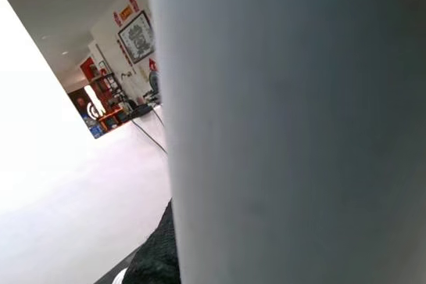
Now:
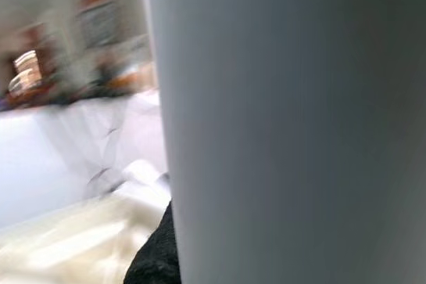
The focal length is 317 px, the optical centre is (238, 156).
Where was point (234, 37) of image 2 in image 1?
out of view
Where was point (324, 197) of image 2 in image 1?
out of view
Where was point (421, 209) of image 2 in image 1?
out of view
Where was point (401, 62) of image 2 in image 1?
out of view
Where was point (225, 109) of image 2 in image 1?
out of view
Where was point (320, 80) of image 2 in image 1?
out of view
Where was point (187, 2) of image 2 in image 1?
out of view
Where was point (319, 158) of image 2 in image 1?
out of view
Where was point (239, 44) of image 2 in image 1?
out of view
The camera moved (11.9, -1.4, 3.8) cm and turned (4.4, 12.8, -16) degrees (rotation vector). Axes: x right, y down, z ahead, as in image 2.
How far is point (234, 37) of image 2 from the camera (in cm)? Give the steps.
Same point in image 1: out of view, so can't triangulate
Depth ≈ 4.4 cm
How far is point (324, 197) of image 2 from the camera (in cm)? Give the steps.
Same point in image 1: out of view, so can't triangulate
Depth ≈ 4.8 cm
